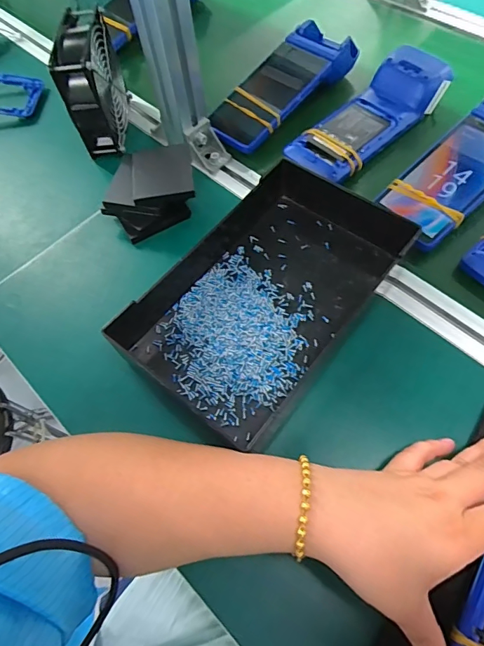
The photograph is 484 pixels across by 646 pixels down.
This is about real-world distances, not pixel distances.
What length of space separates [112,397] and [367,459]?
0.253 metres

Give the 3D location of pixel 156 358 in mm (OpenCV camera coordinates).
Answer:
(-80, 33, 399)

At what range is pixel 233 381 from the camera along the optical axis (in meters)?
0.378

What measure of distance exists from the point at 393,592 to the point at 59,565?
20.1cm

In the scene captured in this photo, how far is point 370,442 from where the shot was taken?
367 millimetres

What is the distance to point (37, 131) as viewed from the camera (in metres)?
0.586

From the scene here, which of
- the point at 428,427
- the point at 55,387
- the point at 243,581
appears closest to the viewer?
the point at 243,581

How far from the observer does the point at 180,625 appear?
16.94 inches

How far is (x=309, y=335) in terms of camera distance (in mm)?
395

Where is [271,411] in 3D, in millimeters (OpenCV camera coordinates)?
(25, 76, 364)

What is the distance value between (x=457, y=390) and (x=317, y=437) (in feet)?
0.420

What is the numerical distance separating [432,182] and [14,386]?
115.6 cm

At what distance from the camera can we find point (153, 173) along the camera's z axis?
1.543 ft

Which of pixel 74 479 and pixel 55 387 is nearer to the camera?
pixel 74 479

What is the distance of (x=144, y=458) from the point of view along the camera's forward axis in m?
0.291

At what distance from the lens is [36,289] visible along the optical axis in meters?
0.448

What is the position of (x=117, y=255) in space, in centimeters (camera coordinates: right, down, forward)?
(-13.7, -7.4, 46.7)

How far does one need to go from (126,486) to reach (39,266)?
293mm

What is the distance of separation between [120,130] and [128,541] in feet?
1.543

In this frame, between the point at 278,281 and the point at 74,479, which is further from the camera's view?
the point at 278,281

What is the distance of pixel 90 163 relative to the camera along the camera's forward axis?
539mm

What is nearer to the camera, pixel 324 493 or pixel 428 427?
pixel 324 493

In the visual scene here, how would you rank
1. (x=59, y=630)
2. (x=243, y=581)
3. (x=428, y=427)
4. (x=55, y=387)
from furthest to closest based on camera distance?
(x=55, y=387) > (x=428, y=427) > (x=243, y=581) > (x=59, y=630)
